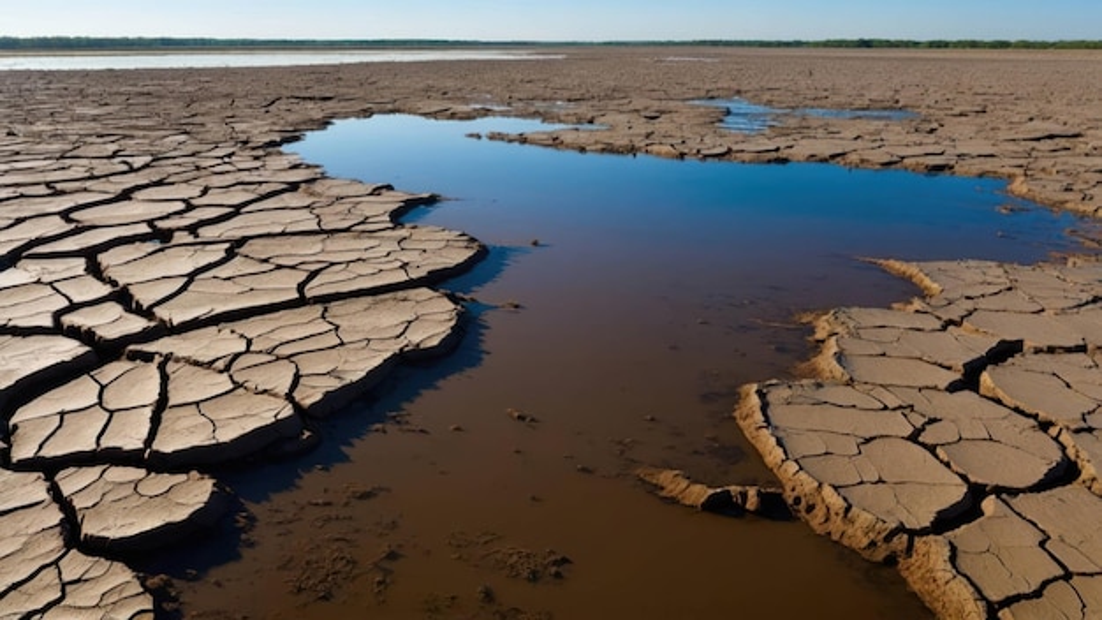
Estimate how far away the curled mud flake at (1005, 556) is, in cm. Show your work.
Opposite edges: (988, 497), (1060, 577)
Physical span ≈ 26.5 cm
Span in the image = √((1060 − 988)² + (577 − 497)²) = 108 px
Focal length ≈ 750 px
Distance = focal length × physical span ÷ span in the image = 750 × 26.5 ÷ 108 = 184.0 cm
